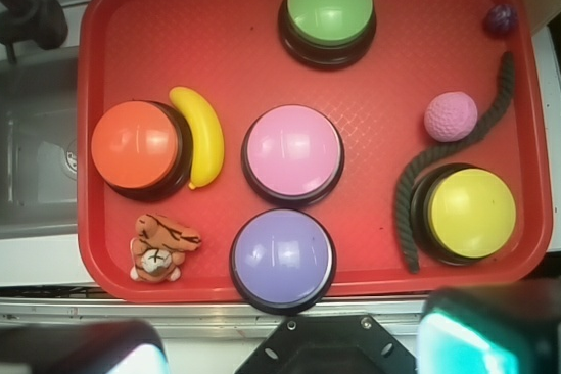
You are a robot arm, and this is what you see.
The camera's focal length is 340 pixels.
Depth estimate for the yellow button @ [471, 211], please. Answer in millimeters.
257 mm
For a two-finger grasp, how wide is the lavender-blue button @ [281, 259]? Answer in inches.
3 in
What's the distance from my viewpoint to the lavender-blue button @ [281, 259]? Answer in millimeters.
254 mm
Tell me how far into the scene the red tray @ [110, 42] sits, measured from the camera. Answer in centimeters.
30 cm
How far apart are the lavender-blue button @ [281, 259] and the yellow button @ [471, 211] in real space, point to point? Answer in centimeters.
15 cm
